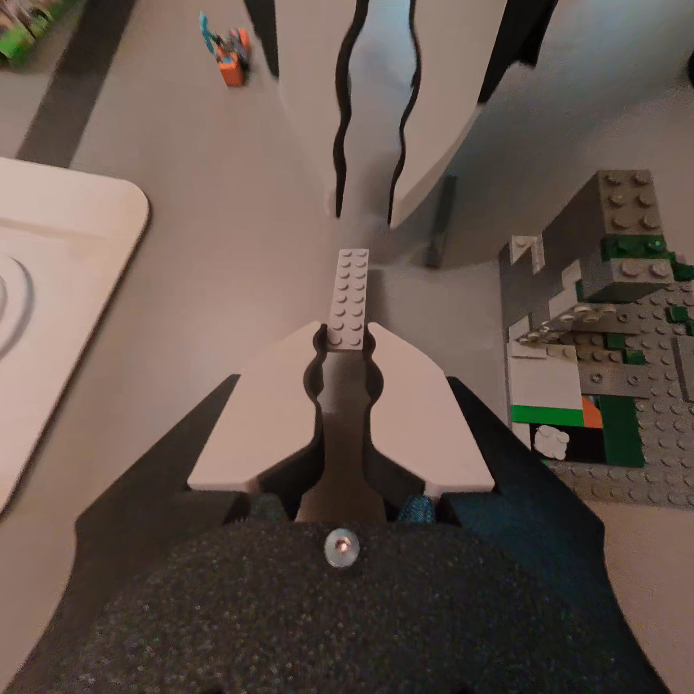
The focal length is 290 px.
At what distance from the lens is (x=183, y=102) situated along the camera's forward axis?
0.721 ft

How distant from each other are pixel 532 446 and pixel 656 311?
99 millimetres

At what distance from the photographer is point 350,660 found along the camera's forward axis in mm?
38

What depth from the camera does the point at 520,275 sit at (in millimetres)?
143

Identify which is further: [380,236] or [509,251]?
[380,236]

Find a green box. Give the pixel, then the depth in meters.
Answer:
[18,45], 0.235 meters

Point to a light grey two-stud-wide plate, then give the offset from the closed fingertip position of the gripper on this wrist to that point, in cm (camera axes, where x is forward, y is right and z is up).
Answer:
[349, 292], offset (0.2, 0.3, 1.8)

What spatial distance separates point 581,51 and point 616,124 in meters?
0.068

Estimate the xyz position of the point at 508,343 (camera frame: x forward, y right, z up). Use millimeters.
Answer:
(153, 85, 2)

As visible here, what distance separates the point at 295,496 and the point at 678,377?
193 millimetres

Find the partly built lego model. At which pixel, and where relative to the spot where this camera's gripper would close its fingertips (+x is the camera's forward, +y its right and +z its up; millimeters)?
(600, 338), offset (8, 134, -5)

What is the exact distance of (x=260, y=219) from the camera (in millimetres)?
189

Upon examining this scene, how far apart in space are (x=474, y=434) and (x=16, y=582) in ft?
0.750

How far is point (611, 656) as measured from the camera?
0.042 meters

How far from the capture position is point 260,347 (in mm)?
168

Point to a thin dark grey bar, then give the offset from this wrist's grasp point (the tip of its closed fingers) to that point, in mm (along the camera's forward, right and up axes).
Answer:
(439, 221), offset (37, 59, 68)

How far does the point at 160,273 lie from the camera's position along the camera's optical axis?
0.604 feet

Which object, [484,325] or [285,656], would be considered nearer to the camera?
[285,656]

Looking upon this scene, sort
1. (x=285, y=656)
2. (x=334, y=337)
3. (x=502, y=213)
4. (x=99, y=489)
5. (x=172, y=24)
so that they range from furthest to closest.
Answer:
(x=172, y=24)
(x=502, y=213)
(x=99, y=489)
(x=334, y=337)
(x=285, y=656)

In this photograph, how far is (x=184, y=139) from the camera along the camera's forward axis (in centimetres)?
21.1

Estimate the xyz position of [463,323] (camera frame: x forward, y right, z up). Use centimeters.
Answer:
(16.3, 6.5, 1.3)
